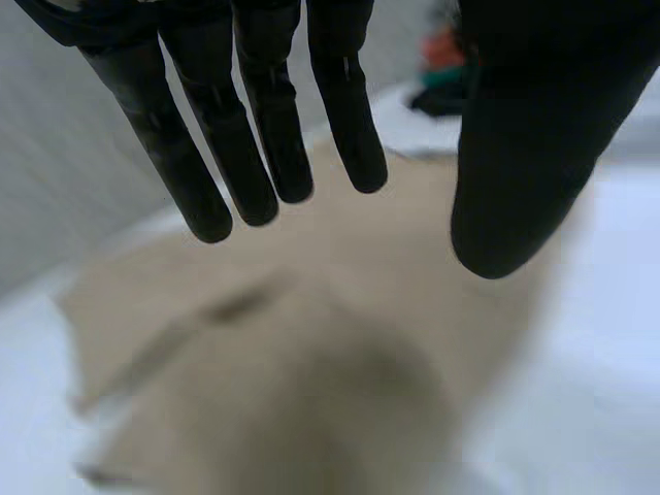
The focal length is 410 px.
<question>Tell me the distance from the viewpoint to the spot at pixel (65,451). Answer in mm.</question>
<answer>275 millimetres.</answer>
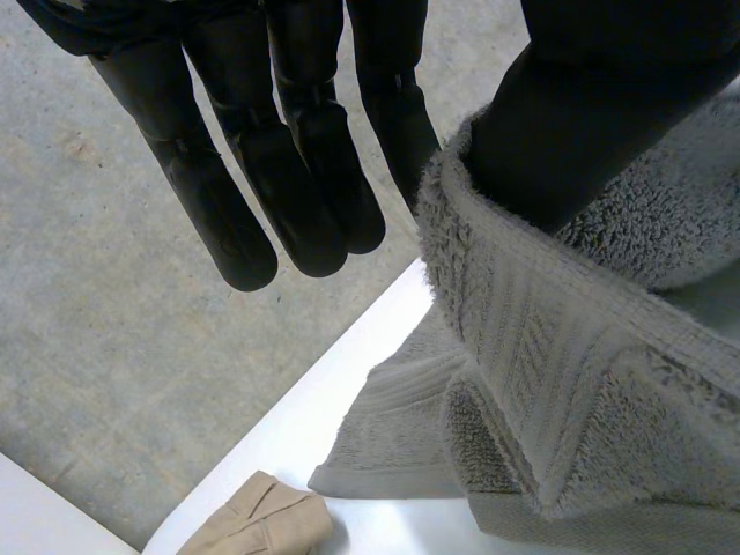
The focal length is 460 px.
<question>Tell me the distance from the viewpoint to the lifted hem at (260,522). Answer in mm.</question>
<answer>253 millimetres.</answer>
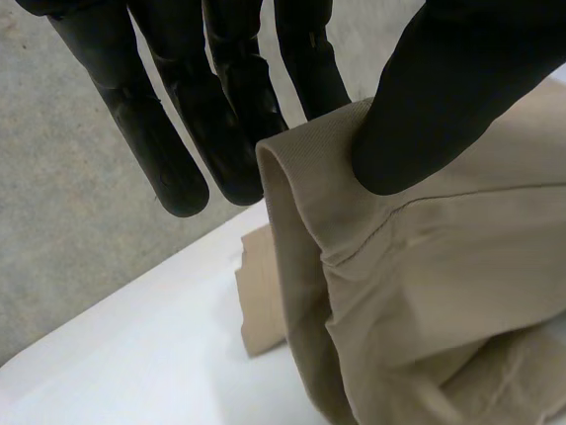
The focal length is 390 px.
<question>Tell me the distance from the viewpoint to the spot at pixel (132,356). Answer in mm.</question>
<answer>431 millimetres.</answer>
